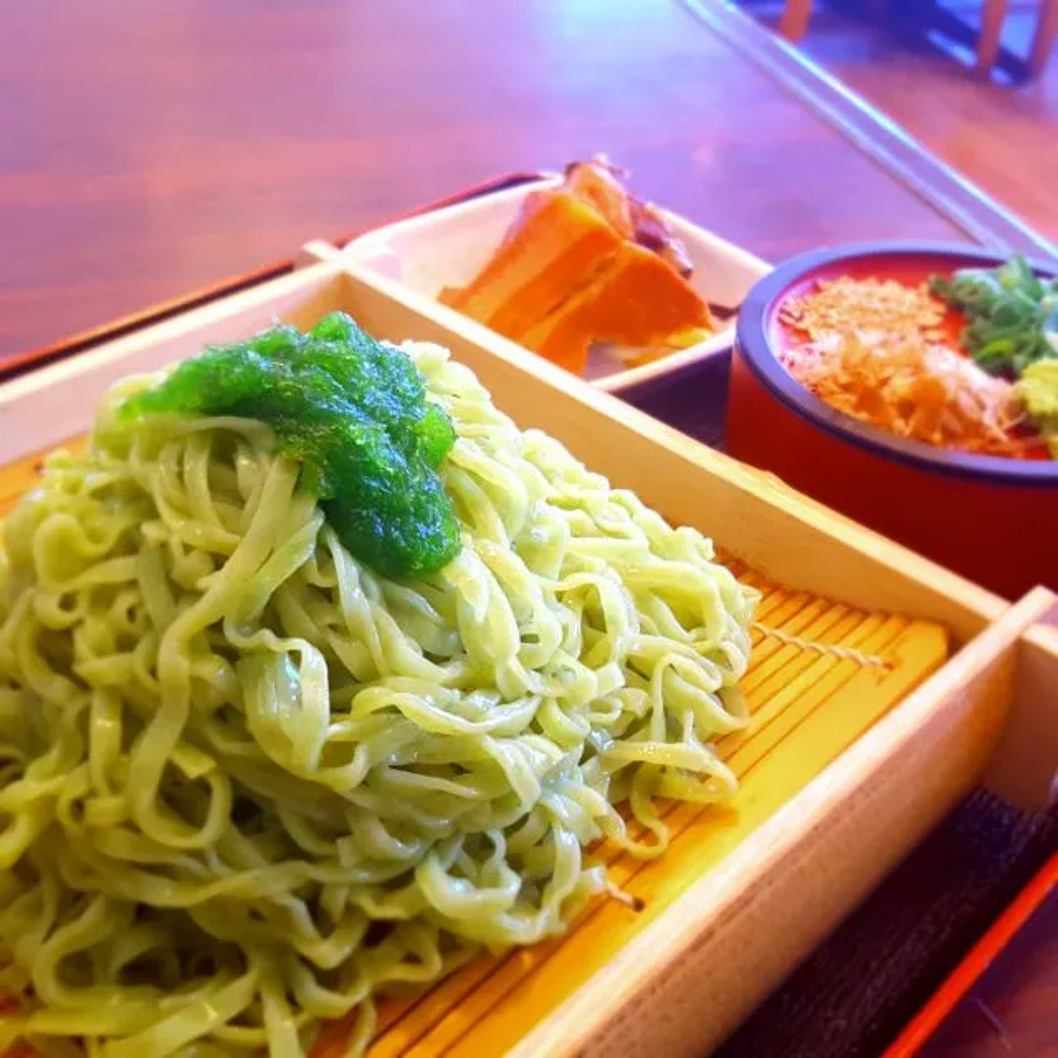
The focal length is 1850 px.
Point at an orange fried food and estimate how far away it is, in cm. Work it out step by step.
Location: (587, 275)
Edge pixels: (445, 291), (696, 291)
Size in the image = 696 - 445 = 251 px
Real size: about 8.0 cm
Distance = focal length * real size / size in the image = 1850 * 8.0 / 251 = 59.0 cm
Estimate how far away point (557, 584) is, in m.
0.434
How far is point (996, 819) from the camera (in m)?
0.455
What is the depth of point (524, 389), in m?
0.524
